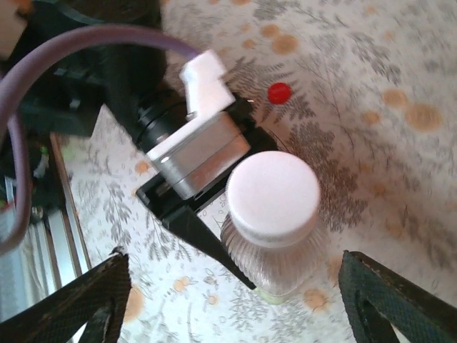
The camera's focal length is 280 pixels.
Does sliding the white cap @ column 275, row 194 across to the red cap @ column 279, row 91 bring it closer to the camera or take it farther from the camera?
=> farther
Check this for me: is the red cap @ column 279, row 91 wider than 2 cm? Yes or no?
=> Yes
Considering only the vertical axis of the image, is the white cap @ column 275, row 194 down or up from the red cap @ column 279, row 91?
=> down
